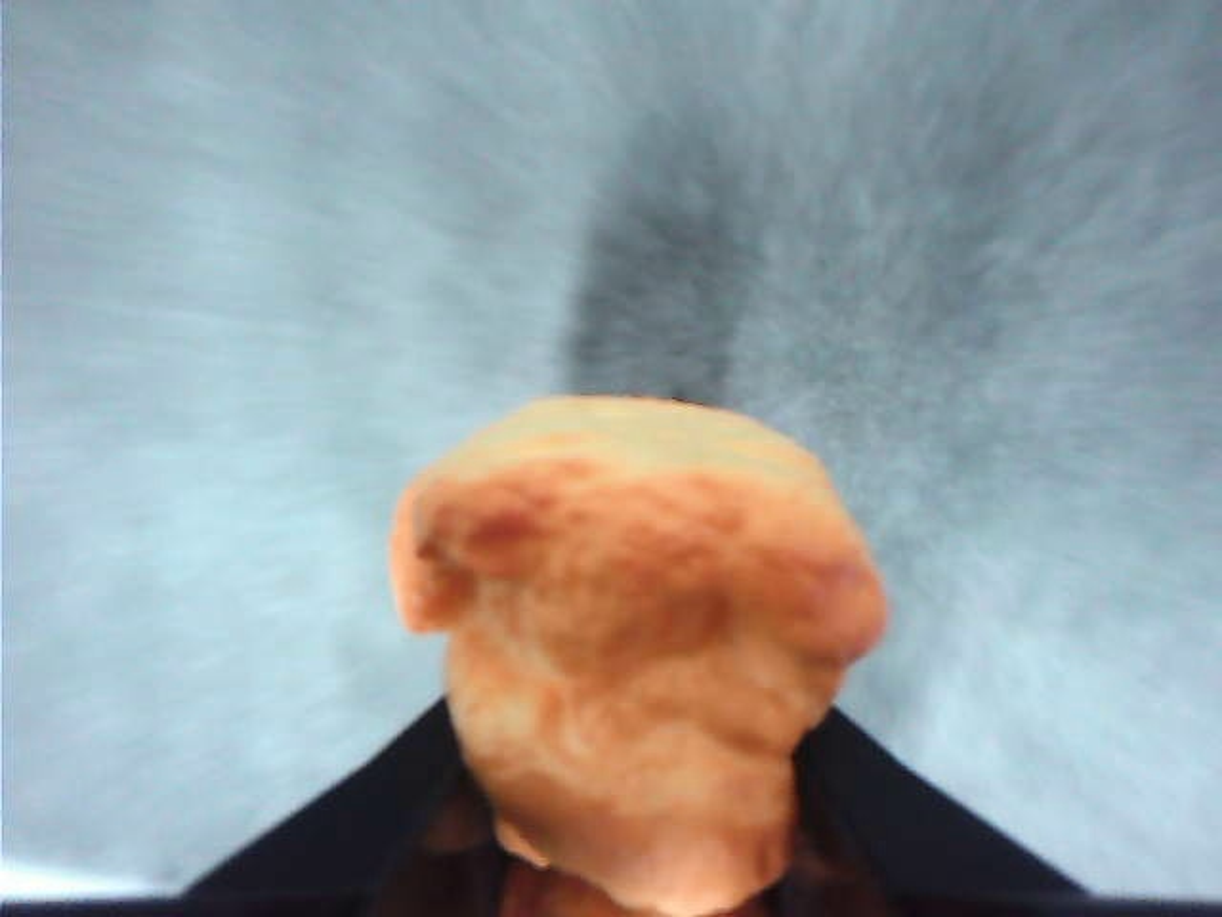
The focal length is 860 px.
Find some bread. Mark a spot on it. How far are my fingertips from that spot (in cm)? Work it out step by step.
Where the fingertips would meet: pixel (633, 662), depth ≈ 12.3 cm
Bread: pixel (638, 633), depth ≈ 7.6 cm
Ahead = object depth − fingertip depth = 7.6 − 12.3 = -4.7 cm
Right of the fingertips ≈ 0.0 cm
Down from the fingertips ≈ -1.4 cm
Distance = √(ahead² + right² + down²) = √((-4.7)² + 0.0² + (-1.4)²) = 4.9 cm
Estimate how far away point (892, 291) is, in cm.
12.0
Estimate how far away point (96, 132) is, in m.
0.132
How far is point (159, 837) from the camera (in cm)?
19.1
